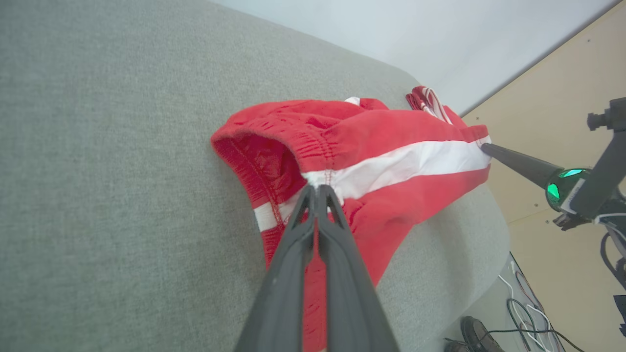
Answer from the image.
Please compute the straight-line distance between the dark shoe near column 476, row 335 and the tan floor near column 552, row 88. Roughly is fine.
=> approx 43 inches
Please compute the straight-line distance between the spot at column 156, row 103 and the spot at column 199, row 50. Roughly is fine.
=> approx 4 inches
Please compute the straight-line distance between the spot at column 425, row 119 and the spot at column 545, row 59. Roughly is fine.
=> approx 51 inches
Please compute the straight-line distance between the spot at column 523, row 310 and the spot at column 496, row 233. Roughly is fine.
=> approx 38 inches
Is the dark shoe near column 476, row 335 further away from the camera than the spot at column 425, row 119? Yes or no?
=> yes
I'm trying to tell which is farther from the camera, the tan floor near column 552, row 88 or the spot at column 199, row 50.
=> The tan floor near column 552, row 88 is deeper.
